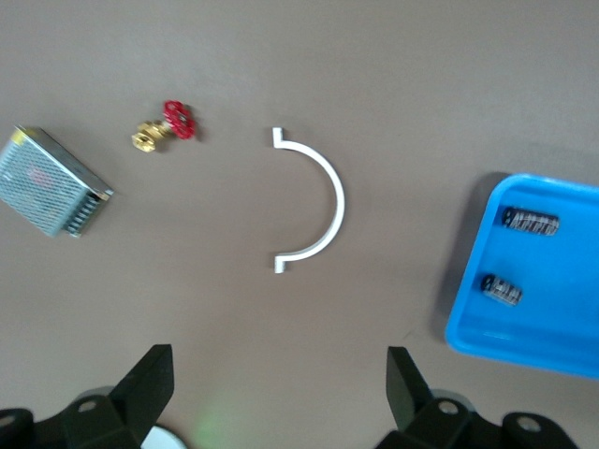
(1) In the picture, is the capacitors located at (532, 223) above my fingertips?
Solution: yes
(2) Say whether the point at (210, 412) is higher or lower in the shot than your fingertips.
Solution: lower
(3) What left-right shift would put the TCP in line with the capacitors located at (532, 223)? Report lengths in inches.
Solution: right: 12.1 in
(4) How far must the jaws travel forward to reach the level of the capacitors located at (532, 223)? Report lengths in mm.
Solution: 310 mm
